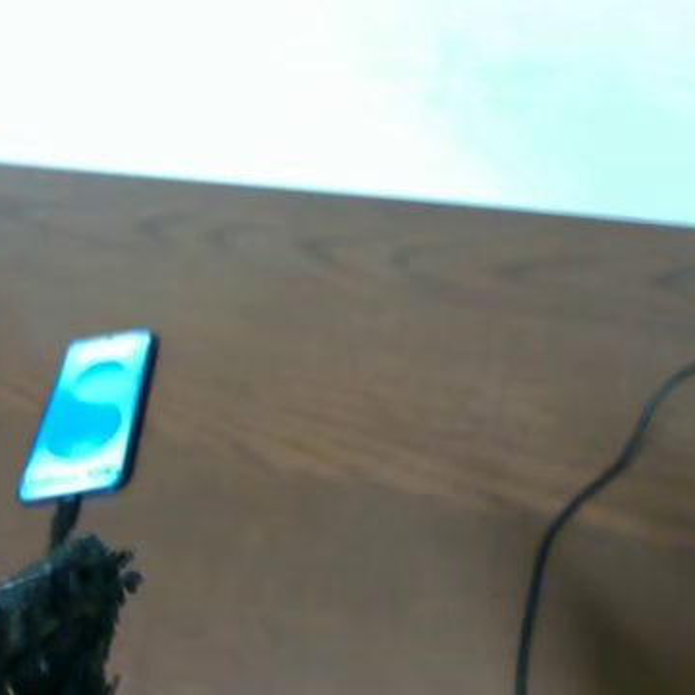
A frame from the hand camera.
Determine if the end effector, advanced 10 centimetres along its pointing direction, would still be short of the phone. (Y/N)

Y.

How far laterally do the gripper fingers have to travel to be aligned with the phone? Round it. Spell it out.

Left by twenty-three centimetres.

